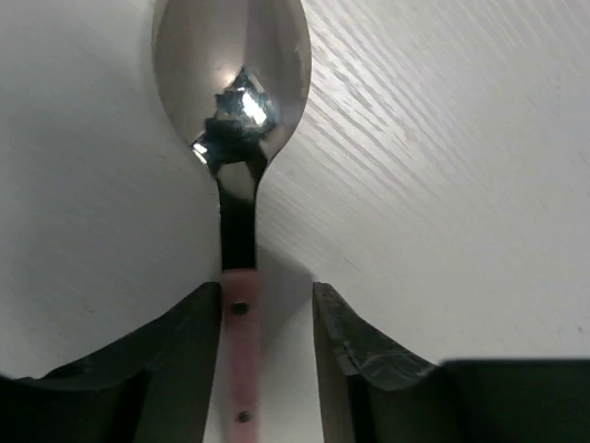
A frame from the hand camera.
[INFO] pixel x=194, y=165 camera depth: 132 millimeters
[INFO] d(pixel x=574, y=301, pixel x=227, y=236): 147 millimeters
[INFO] viewer distance to pixel x=20, y=179: 123 millimeters
[INFO] range delta pixel x=574, y=301 minus pixel x=227, y=236: 47 millimeters
[INFO] pixel x=94, y=227 depth value: 132 millimeters
[INFO] depth of pixel x=150, y=299: 142 millimeters
